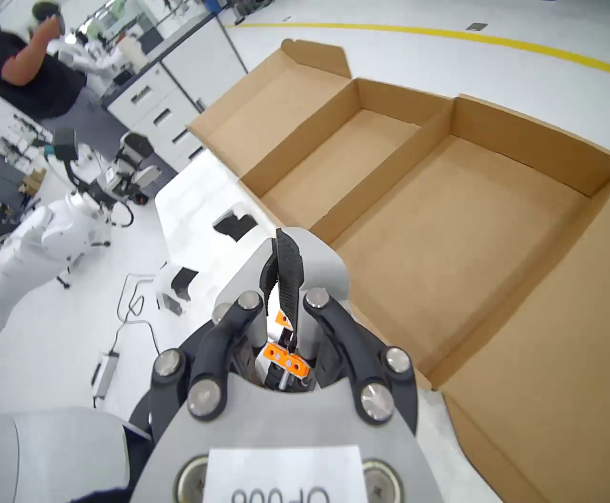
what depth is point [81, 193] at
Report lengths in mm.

That's 412 millimeters.

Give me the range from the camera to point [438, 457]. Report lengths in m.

0.213 meters from the camera.

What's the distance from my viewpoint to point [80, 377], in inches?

The depth is 58.6 inches.

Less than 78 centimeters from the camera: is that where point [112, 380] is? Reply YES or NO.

NO

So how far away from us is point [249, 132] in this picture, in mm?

Point [249, 132] sits about 503 millimeters away.

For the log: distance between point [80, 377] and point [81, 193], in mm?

They're about 1864 millimeters apart.

